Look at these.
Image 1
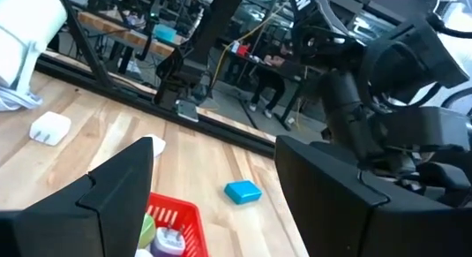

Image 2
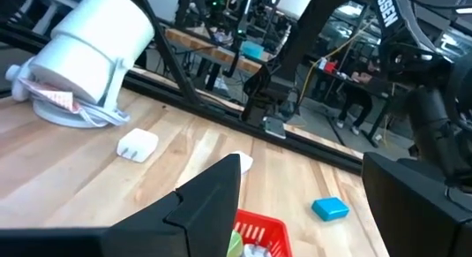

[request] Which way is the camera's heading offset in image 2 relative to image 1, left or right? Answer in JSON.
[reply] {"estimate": "left"}
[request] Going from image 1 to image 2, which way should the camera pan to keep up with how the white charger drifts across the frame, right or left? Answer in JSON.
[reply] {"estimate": "right"}
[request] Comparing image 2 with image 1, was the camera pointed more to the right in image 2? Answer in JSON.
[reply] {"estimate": "no"}
